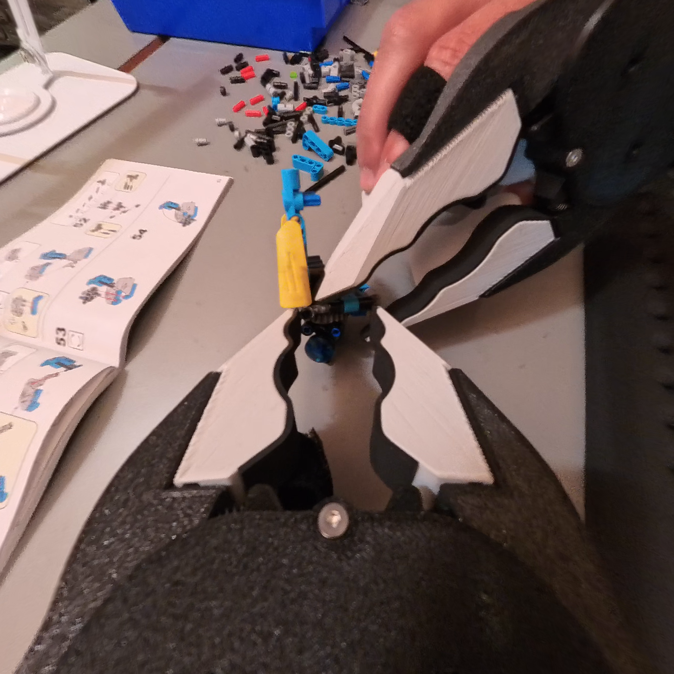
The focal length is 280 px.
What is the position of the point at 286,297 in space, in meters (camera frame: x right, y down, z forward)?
(-0.024, -0.018, 0.132)

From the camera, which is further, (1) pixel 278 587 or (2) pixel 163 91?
(2) pixel 163 91

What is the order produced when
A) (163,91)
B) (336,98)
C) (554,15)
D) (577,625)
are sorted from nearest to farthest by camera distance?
(577,625) → (554,15) → (336,98) → (163,91)

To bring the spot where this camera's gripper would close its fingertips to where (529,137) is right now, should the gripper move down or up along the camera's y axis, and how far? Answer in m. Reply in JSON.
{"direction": "up", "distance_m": 0.059}

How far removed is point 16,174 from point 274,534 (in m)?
0.404

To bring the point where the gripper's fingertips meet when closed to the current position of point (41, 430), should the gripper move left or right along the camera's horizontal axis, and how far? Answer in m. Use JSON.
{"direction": "left", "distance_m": 0.153}

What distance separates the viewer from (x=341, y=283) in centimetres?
12.6

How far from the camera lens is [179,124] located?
11.42 inches

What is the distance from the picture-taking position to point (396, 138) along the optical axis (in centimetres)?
11.8

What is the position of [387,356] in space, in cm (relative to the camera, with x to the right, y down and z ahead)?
(1.8, 0.7, 10.1)

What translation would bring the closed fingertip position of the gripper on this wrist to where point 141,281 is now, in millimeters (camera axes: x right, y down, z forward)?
(-136, -24, 44)

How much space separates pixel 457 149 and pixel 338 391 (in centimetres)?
13.0

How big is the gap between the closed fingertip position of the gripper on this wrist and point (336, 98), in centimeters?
26.9

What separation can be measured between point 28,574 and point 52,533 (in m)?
0.017

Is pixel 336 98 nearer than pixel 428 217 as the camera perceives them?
No

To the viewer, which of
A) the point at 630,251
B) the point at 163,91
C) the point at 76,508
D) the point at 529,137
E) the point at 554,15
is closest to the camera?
the point at 554,15

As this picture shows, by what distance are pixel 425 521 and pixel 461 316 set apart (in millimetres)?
162

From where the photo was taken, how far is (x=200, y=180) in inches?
9.85

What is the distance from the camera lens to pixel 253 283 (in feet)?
0.678

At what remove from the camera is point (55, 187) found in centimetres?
25.5

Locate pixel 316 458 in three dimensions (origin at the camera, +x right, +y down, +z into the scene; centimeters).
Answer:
(-1.1, 6.7, 15.5)

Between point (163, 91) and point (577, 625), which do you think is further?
point (163, 91)

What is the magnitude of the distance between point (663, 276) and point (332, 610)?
255 mm

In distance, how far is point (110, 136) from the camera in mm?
285

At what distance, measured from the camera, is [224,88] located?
30.5 cm

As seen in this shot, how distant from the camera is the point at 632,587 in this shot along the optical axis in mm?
118

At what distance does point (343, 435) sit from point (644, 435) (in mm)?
150
